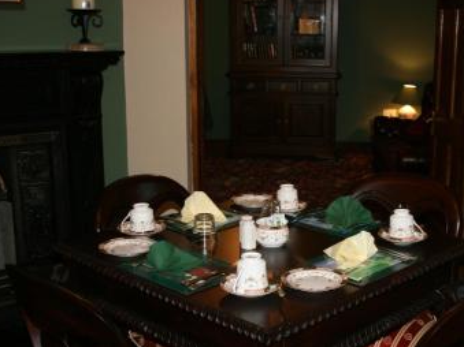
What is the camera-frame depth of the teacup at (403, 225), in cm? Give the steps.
Edges: (402, 208), (402, 239)
Real size across the line of sight ≈ 9.9 cm
Apparent size = 239 - 208 = 31 px
Focal length ≈ 730 px
Distance from the camera = focal length · real size / apparent size = 730 · 9.9 / 31 = 233.1 cm
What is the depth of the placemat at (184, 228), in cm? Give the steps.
Edges: (160, 218), (239, 216)
Real size across the line of sight ≈ 27.1 cm
Apparent size = √((239 - 160)² + (218 - 216)²) = 79 px
Distance from the camera = focal length · real size / apparent size = 730 · 27.1 / 79 = 250.4 cm
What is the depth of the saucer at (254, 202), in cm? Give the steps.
Edges: (231, 199), (271, 199)
Real size across the line of sight ≈ 15.0 cm
Apparent size = 271 - 231 = 40 px
Distance from the camera = focal length · real size / apparent size = 730 · 15.0 / 40 = 273.8 cm
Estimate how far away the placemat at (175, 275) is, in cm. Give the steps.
Edges: (134, 259), (220, 283)
Real size across the line of sight ≈ 24.0 cm
Apparent size = √((220 - 134)² + (283 - 259)²) = 89 px
Distance from the camera = focal length · real size / apparent size = 730 · 24.0 / 89 = 196.9 cm
